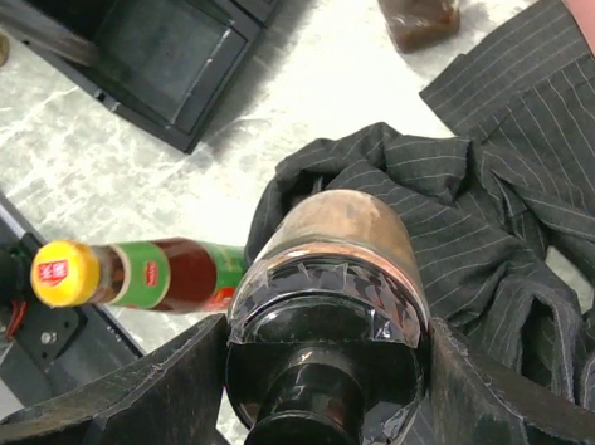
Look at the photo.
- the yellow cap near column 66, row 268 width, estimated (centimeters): 3.4
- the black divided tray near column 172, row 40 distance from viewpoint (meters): 0.448
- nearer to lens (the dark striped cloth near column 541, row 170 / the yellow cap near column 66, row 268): yellow cap
